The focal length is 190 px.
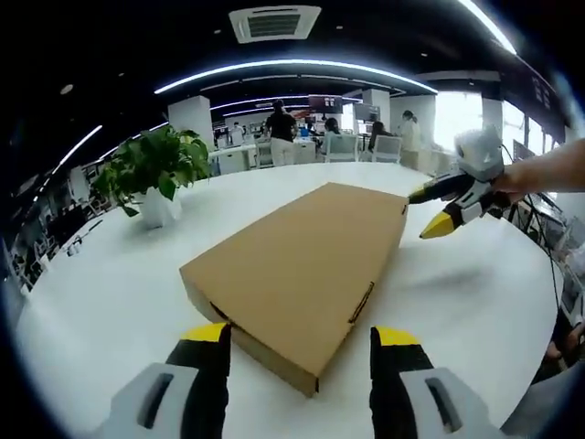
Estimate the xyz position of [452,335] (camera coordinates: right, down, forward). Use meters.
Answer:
(0.184, 0.117, 0.159)

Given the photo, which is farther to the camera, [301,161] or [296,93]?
[296,93]

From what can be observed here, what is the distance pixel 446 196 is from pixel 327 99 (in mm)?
3233

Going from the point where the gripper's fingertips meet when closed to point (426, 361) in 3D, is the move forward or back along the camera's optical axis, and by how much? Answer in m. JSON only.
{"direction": "back", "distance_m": 0.061}

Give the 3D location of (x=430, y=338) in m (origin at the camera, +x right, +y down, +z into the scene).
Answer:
(0.148, 0.116, 0.165)

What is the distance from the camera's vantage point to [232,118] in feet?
17.033

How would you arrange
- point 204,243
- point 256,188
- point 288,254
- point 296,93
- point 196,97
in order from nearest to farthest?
point 288,254 → point 204,243 → point 256,188 → point 196,97 → point 296,93

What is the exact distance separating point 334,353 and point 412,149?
347.7cm

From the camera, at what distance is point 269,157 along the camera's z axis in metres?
2.825

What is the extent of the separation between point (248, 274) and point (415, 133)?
3.475 m

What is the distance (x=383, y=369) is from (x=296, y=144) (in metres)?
3.022

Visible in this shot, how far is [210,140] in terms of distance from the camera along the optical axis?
14.943 feet

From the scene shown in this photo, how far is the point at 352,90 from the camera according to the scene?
4660mm

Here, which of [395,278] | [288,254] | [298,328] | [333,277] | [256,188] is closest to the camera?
[298,328]

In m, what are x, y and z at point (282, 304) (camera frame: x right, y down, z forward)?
(-0.012, 0.041, 0.115)

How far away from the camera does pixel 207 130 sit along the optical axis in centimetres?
438.4

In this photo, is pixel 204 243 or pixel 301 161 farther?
pixel 301 161

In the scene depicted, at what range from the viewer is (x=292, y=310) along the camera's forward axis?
0.111m

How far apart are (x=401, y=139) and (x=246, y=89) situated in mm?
4783

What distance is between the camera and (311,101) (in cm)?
254.4

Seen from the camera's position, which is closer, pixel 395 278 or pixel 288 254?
pixel 288 254

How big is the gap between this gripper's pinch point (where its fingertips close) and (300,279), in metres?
0.024

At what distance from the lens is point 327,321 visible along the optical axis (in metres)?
0.103

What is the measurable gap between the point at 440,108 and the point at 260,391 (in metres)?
5.801

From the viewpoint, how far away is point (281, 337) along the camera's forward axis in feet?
0.313

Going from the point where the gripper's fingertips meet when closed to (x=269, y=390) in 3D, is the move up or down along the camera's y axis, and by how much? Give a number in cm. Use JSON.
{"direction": "down", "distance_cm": 9.2}

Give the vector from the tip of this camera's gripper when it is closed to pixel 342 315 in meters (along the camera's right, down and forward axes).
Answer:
(0.026, -0.005, -0.019)
